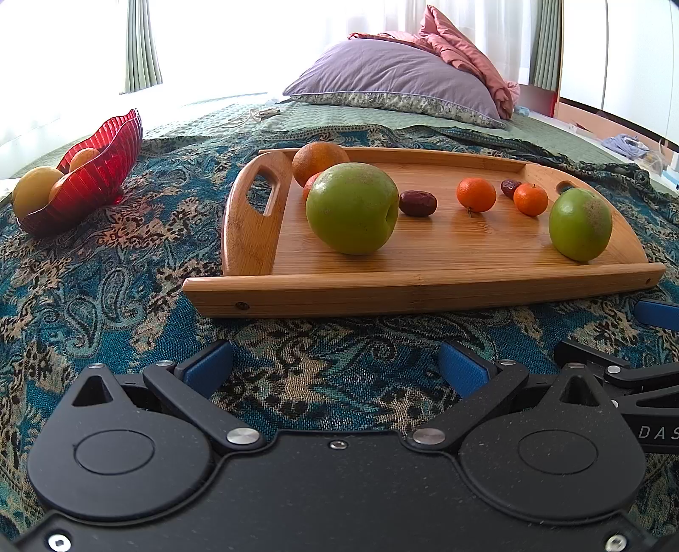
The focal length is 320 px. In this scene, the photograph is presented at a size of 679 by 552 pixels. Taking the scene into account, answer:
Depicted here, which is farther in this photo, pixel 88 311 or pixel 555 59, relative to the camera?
pixel 555 59

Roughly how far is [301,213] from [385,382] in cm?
16.0

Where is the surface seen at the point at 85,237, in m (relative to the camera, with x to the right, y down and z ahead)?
(-0.254, -0.030, 0.243)

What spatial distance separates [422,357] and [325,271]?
8.0 cm

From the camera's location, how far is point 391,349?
15.2 centimetres

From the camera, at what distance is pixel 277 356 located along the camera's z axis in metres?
0.147

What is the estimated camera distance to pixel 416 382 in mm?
135

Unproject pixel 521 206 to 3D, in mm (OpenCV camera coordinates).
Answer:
(174, -58, 261)

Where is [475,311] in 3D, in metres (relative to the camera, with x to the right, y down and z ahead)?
(0.080, 0.026, 0.172)

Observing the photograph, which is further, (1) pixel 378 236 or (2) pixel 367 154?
(2) pixel 367 154

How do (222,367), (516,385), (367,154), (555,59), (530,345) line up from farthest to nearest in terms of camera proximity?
(555,59)
(367,154)
(530,345)
(222,367)
(516,385)

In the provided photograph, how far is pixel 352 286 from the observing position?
0.507ft

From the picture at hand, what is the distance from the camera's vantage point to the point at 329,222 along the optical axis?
0.586 feet

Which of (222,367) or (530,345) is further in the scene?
(530,345)

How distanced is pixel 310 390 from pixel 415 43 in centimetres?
119.5

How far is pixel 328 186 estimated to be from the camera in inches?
6.95

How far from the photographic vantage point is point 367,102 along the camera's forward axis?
2.783 feet

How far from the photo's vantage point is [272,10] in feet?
3.823

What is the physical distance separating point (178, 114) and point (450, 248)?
1232mm

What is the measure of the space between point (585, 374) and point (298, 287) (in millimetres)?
129

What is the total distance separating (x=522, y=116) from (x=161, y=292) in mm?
1382

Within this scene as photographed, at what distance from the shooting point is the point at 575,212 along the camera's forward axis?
18.4cm

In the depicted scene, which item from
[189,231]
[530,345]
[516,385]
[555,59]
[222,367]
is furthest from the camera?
[555,59]
